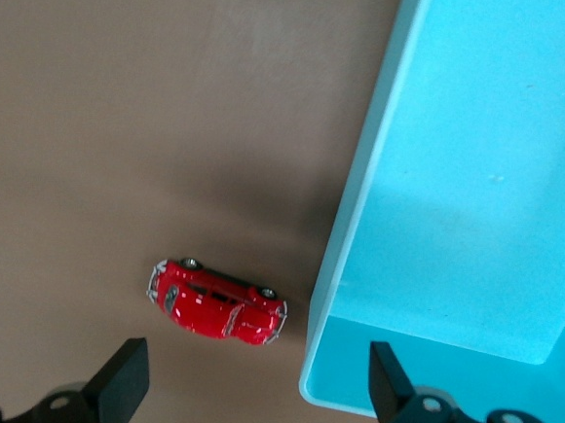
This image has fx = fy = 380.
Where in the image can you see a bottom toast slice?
I can't find the bottom toast slice in this picture.
distance from camera to the beetle? Report lengths in centimetres.
The beetle lies at roughly 29 centimeters from the camera.
Next, the distance between the point at (365, 147) and the point at (17, 264). Report lengths in centimetres.
The distance from the point at (365, 147) to the point at (17, 264) is 31 centimeters.
